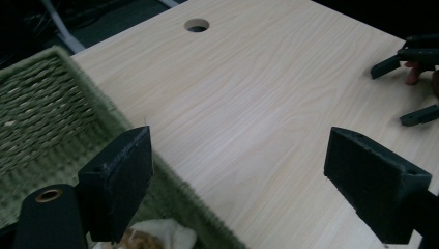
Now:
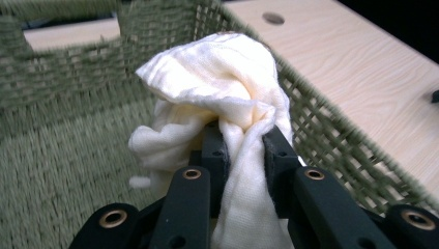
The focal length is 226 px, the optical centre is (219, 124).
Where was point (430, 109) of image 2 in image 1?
[372, 87]
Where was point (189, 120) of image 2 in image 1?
out of view
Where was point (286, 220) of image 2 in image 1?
out of view
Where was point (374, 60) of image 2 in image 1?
[310, 44]
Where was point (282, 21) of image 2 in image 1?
[207, 25]
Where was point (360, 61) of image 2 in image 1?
[295, 50]
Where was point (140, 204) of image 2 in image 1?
out of view
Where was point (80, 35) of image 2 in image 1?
out of view
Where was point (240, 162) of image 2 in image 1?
out of view
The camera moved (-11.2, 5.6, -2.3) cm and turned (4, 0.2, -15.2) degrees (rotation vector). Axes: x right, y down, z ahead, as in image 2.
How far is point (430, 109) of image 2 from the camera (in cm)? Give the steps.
Same point in image 1: (372, 87)
Lens distortion: small
Without the rotation = (372, 87) rotated by (-4, -0.2, 15.2) degrees = (373, 144)
Shift in x = 373 − 430 = -57 px
Pixels from centre = 373 − 219 = 154 px
Depth = (focal length × move right − pixels from centre × move ahead) / shift = (226 × (-11.2) − 154 × (-2.3)) / (-57) = (-2531.2 − (-354.2)) / (-57) = -2177 / (-57) = 38.2 cm
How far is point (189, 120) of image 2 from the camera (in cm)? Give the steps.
Same point in image 1: out of view, so can't triangulate
Depth ≈ 10.2 cm
